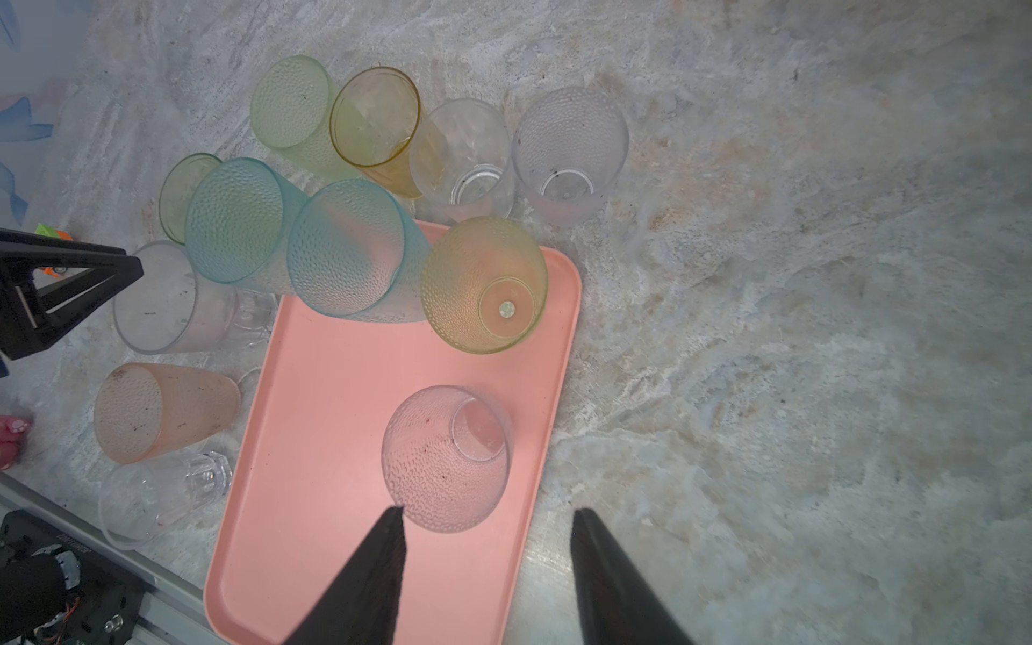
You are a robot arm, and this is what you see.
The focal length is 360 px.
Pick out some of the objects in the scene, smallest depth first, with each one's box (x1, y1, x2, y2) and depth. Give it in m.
- teal plastic cup: [287, 180, 431, 323], 0.216 m
- teal plastic cup: [186, 157, 308, 294], 0.236 m
- clear plastic cup: [93, 363, 241, 464], 0.286 m
- clear plastic cup: [250, 55, 361, 181], 0.288 m
- pink tray: [204, 248, 582, 645], 0.332 m

